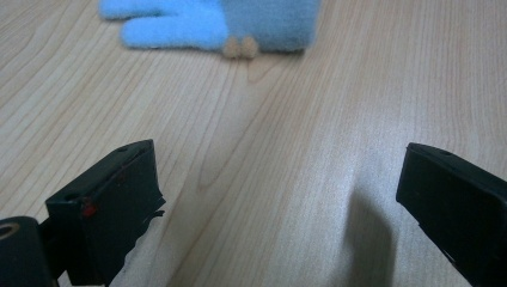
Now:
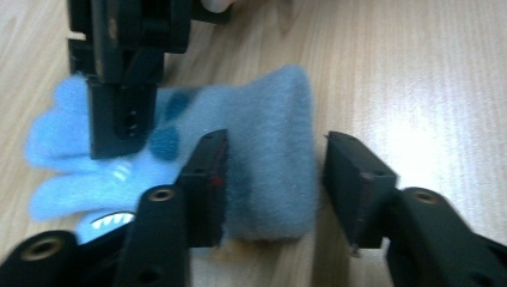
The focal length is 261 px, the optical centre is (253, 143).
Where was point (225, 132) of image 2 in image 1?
out of view
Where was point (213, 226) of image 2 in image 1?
on the gripper
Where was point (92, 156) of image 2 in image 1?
out of view
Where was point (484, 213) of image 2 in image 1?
[429, 70]
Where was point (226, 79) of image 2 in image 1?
out of view
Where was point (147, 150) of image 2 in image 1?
out of view
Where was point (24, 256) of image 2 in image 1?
on the gripper
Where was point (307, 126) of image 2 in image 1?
out of view
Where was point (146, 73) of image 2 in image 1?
out of view
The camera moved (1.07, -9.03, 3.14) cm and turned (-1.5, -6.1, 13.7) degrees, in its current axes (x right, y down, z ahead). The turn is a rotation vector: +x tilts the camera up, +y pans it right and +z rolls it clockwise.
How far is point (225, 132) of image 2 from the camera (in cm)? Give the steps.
In image 1: out of view, so can't triangulate
Estimated depth ≈ 9.5 cm
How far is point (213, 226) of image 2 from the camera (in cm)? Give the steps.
In image 1: it moves with the camera, so can't triangulate
Estimated depth ≈ 7.1 cm
